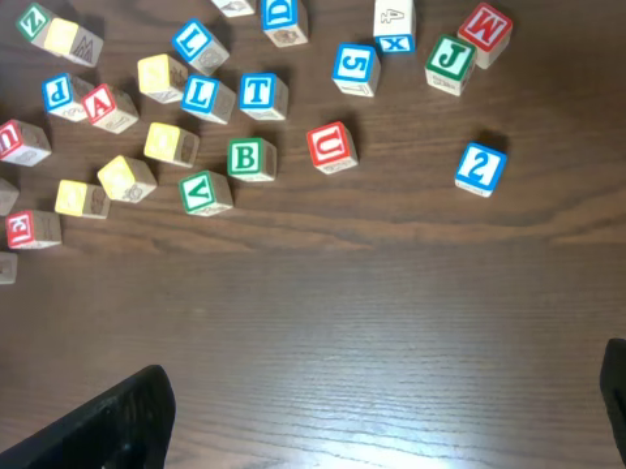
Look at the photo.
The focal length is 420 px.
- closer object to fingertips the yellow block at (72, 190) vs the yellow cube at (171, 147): the yellow cube
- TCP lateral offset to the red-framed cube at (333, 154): 3.2 cm to the left
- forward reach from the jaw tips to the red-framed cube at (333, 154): 25.5 cm
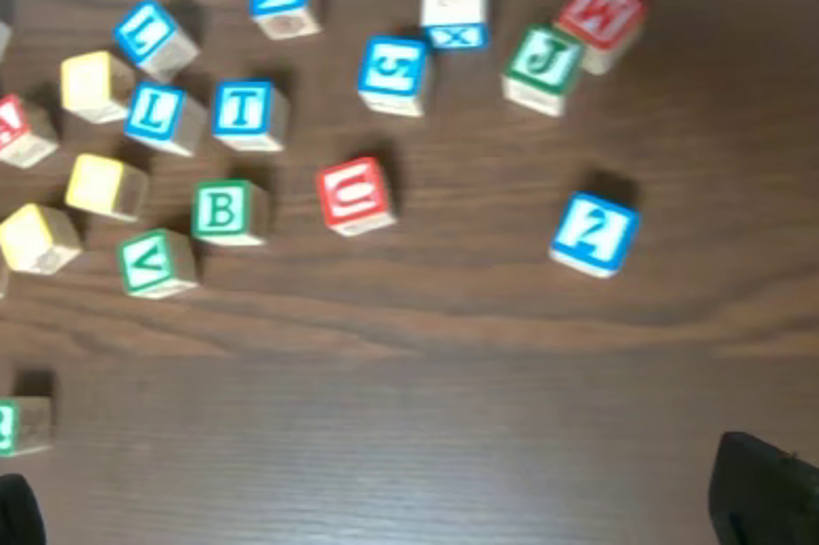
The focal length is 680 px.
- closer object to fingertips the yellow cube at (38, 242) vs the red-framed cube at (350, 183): the red-framed cube
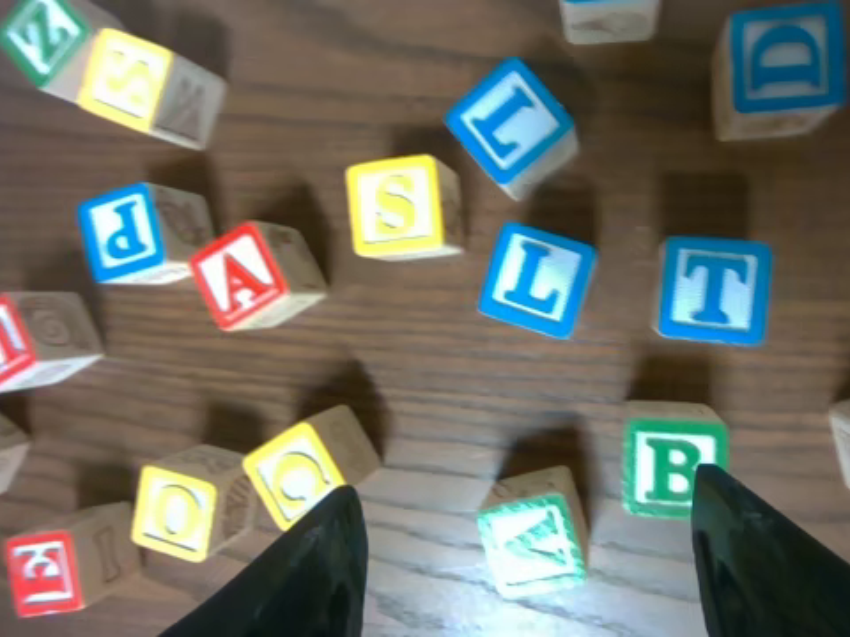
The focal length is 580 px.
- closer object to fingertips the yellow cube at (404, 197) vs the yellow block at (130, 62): the yellow cube
